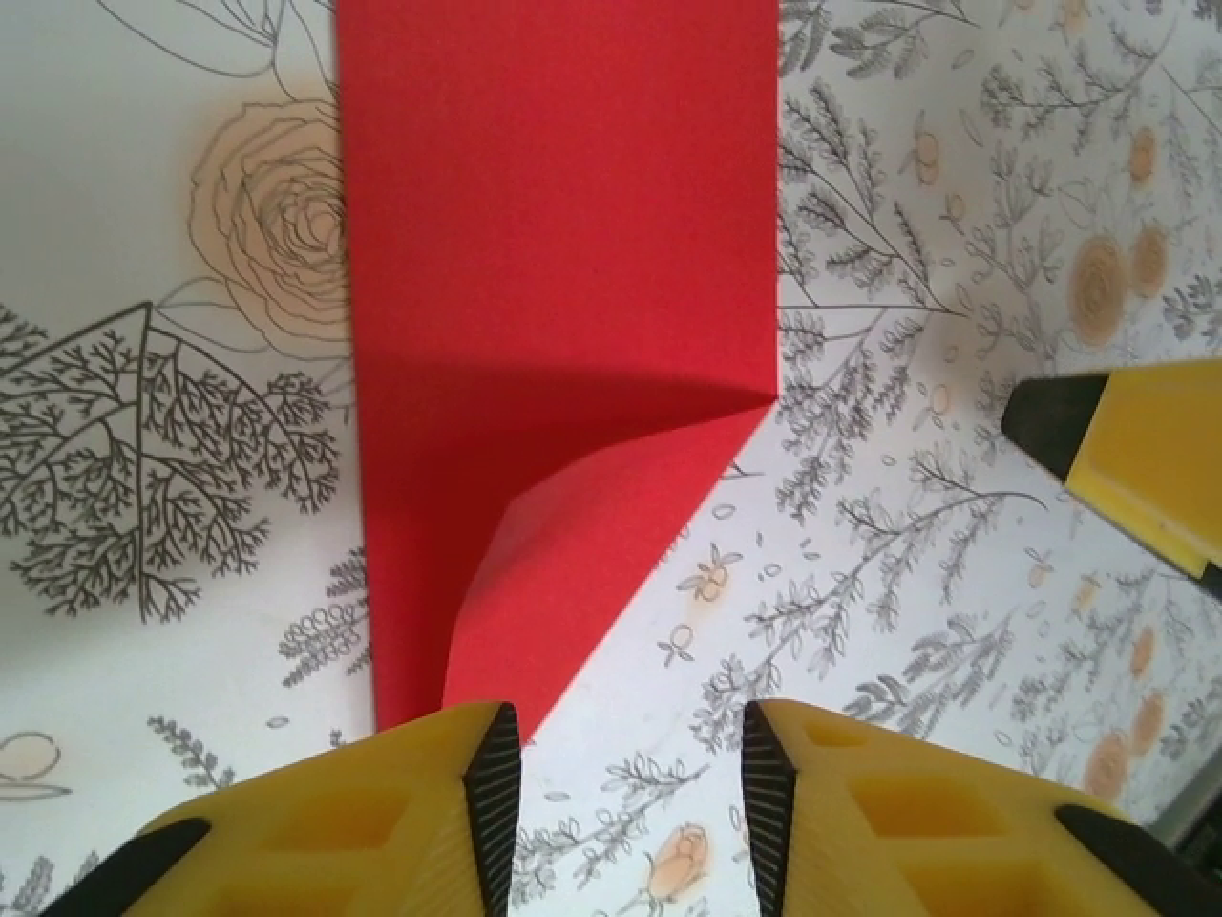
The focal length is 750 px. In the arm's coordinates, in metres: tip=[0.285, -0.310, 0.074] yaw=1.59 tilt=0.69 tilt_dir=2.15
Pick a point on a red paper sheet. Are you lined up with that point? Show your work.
Red paper sheet: pixel (562, 161)
Going straight down, the gripper lands at: (456, 618)
Gap right in the picture ≈ 0.024 m
Gap up in the picture ≈ 0.087 m
Picture right, in the arm's axes = (cos(yaw), sin(yaw)) = (cos(1.59), sin(1.59)) = (-0.019, 1.000)
Picture up, in the arm's axes = (-sin(yaw), cos(yaw)) = (-1.000, -0.019)
Move = gap right × picture right + gap up × picture up = 0.024 × (-0.019, 1.000) + 0.087 × (-1.000, -0.019) = (-0.087, 0.022) m
New position = tip + move = (0.285, -0.310) + (-0.087, 0.022) = (0.198, -0.288) m
Distance to move = √((-0.087)² + 0.022²) = 0.090 m
Lined up (within 0.02 m)? 0.090 ≥ 0.02, so no
